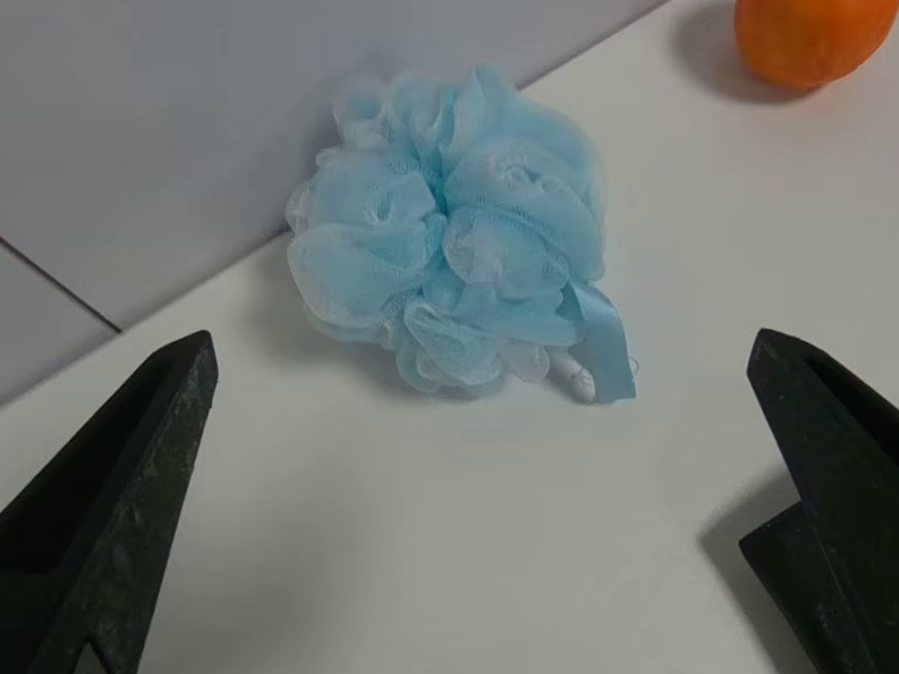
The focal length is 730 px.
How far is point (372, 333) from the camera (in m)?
0.34
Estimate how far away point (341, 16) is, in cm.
31.6
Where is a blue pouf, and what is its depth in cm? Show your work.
Location: (451, 230)
Endpoints: (294, 280), (602, 220)
Size in pixels = sqrt((602 - 294)^2 + (280 - 220)^2) = 314 px
Physical size: about 12.8 cm
Depth = focal length * physical size / size in pixels = 730 * 12.8 / 314 = 29.8 cm
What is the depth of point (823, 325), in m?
0.36
